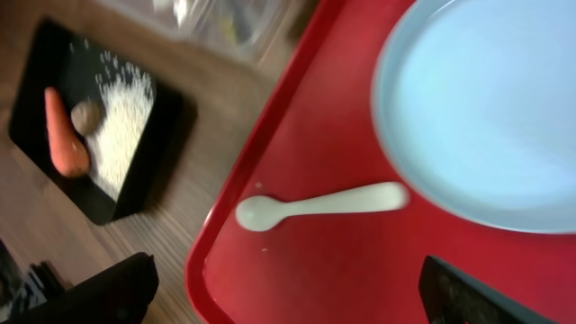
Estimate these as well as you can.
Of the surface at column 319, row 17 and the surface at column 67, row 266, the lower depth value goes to the surface at column 319, row 17.
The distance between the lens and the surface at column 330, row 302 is 25.3 centimeters.
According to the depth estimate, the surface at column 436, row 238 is 22.0 centimeters from the camera.
